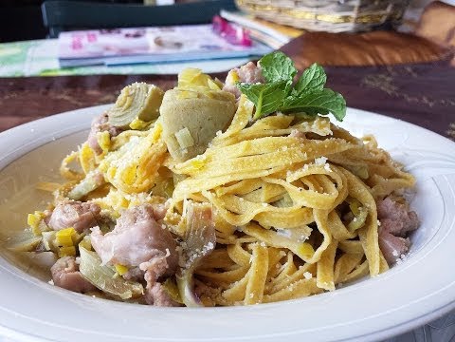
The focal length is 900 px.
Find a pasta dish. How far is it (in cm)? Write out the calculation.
Position in the image: (223, 195)
Endpoints: (29, 215), (413, 178)
Size in pixels = √((413 - 29)² + (215 - 178)²) = 386 px
True size ≈ 19.2 cm
Depth = focal length × true size / size in pixels = 900 × 19.2 / 386 = 44.8 cm
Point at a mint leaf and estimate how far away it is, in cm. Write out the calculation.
Position in the image: (317, 104)
Endpoints: (282, 103), (345, 104)
Size in pixels = √((345 - 282)² + (104 - 103)²) = 63 px
True size ≈ 3.2 cm
Depth = focal length × true size / size in pixels = 900 × 3.2 / 63 = 45.7 cm
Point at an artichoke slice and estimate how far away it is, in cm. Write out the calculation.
Position in the image: (194, 119)
Endpoints: (166, 143), (228, 92)
Size in pixels = √((228 - 166)² + (143 - 92)²) = 80 px
True size ≈ 4.0 cm
Depth = focal length × true size / size in pixels = 900 × 4.0 / 80 = 45.0 cm
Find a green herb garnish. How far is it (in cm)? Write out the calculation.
Position in the image: (291, 92)
Endpoints: (238, 83), (345, 102)
Size in pixels = √((345 - 238)² + (102 - 83)²) = 109 px
True size ≈ 5.5 cm
Depth = focal length × true size / size in pixels = 900 × 5.5 / 109 = 45.4 cm
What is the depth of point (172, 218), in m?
0.43
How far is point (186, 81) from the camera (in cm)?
48.7
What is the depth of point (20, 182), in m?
0.51
